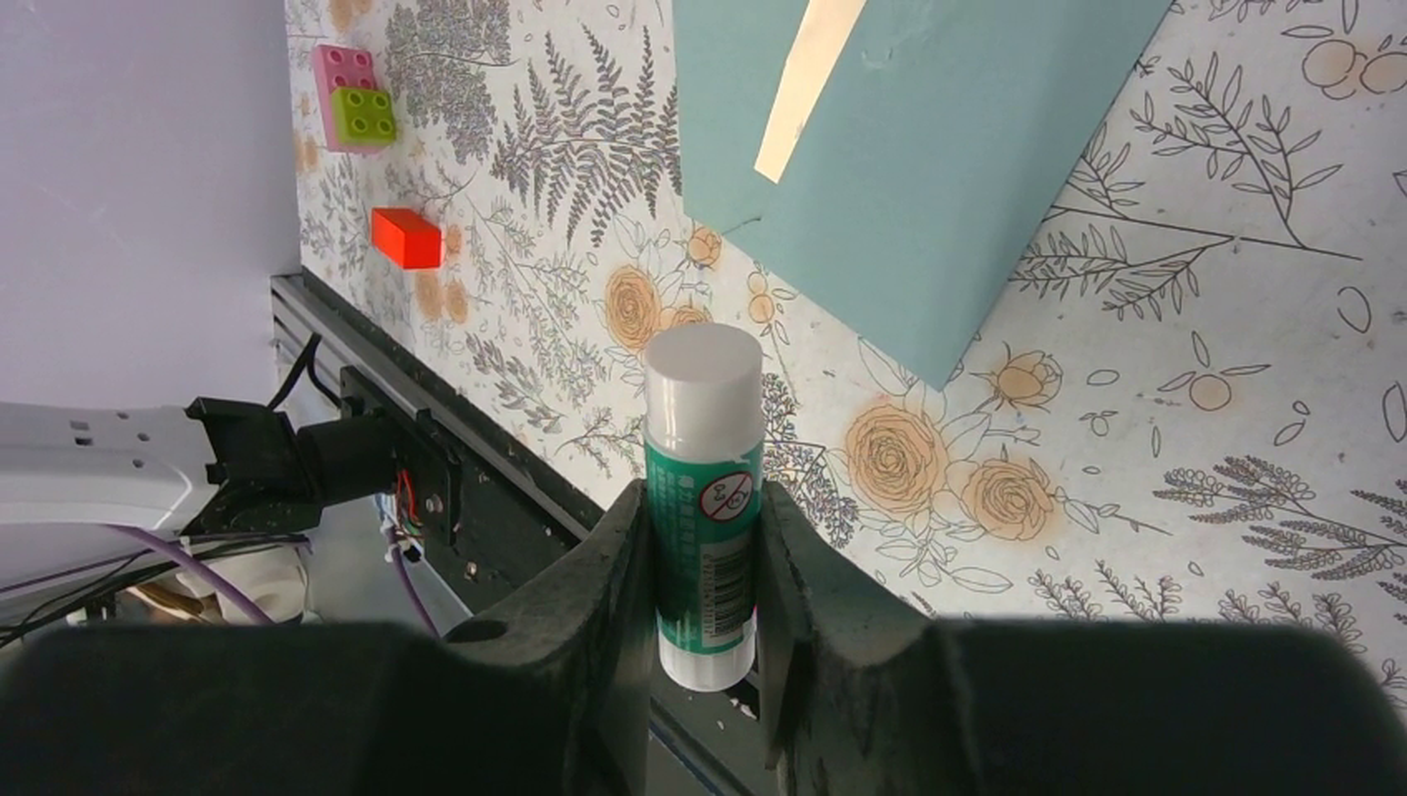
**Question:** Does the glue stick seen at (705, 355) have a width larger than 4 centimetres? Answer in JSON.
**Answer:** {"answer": false}

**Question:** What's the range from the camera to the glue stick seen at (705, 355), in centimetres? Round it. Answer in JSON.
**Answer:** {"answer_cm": 11}

